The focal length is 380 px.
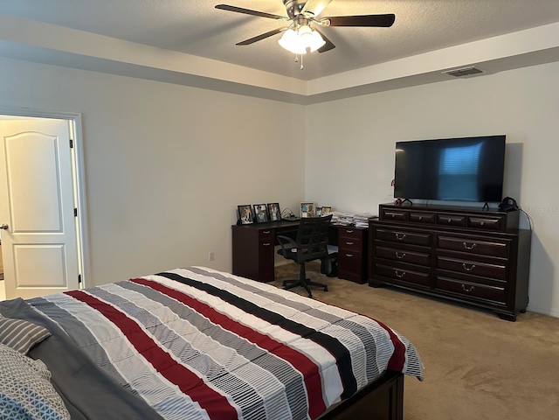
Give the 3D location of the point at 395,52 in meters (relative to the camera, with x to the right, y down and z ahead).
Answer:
(1.21, -1.64, 3.94)

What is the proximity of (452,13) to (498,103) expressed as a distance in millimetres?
1449

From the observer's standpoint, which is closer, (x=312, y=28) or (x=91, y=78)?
(x=312, y=28)

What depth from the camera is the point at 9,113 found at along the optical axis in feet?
11.2

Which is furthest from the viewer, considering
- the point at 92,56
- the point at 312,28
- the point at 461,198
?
the point at 461,198

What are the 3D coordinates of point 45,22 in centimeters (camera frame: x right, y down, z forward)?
(-192, -154, 309)

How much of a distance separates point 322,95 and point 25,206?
149 inches

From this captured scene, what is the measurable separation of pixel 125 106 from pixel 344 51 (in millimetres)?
2401

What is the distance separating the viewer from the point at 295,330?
1.80 metres

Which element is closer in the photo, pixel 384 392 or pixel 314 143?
pixel 384 392

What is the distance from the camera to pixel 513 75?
3.85 meters

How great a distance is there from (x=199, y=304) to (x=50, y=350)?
30.7 inches

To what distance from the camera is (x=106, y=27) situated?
3203mm

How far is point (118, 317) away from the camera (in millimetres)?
2006

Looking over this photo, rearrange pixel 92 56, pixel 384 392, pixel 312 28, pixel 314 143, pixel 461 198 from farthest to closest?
pixel 314 143 → pixel 461 198 → pixel 92 56 → pixel 312 28 → pixel 384 392

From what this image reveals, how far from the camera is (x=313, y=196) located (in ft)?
19.5

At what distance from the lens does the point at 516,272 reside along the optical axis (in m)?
3.52

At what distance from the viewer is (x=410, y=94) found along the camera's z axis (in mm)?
4652

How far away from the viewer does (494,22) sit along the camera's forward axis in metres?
3.13

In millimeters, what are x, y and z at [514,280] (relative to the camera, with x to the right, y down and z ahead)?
(2195, 658, 3520)

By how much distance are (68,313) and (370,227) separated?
11.3 feet

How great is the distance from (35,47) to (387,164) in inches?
156

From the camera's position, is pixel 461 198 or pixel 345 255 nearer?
pixel 461 198
